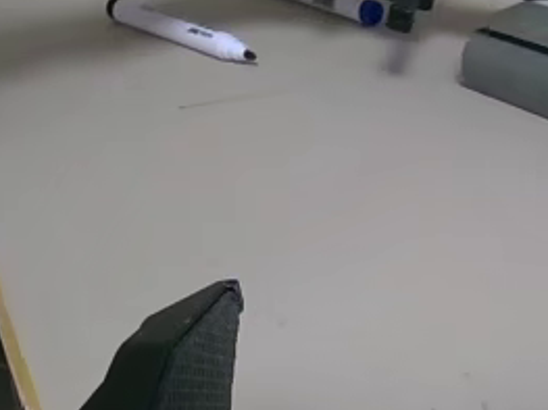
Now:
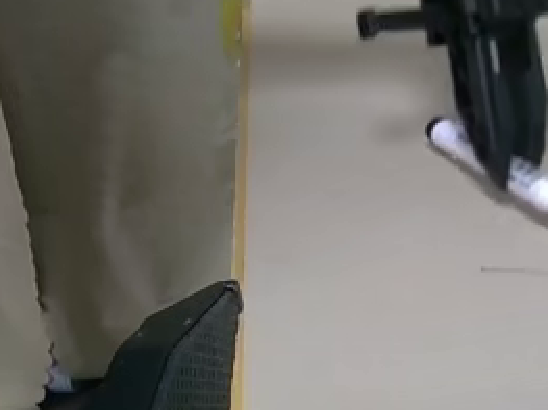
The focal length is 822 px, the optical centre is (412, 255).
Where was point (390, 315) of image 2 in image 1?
[105, 163]
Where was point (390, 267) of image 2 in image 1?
[96, 129]
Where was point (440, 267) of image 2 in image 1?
[141, 119]
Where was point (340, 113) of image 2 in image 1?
[14, 21]
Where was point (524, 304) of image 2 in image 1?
[220, 129]
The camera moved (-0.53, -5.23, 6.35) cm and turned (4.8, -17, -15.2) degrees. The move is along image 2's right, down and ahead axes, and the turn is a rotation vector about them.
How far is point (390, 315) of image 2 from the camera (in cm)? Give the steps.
Same point in image 1: (105, 163)
Lens distortion: small
Corrected for the turn = (105, 163) rotated by (-4.8, 17, 15.2) degrees = (384, 194)
Shift in y = 194 - 315 = -121 px
Pixels from centre = 194 - 255 = -61 px
Depth = (focal length * move down - pixels from centre * move ahead) / shift = (822 * (-5.23) - (-61) * 6.35) / (-121) = (-4299.06 - (-387.35)) / (-121) = -3911.71 / (-121) = 32.3 cm
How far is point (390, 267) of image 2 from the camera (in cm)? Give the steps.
Same point in image 1: (96, 129)
Lens distortion: small
Corrected for the turn = (96, 129) rotated by (-4.8, 17, 15.2) degrees = (385, 162)
Shift in y = 162 - 267 = -105 px
Pixels from centre = 162 - 255 = -93 px
Depth = (focal length * move down - pixels from centre * move ahead) / shift = (822 * (-5.23) - (-93) * 6.35) / (-105) = (-4299.06 - (-590.55)) / (-105) = -3708.51 / (-105) = 35.3 cm
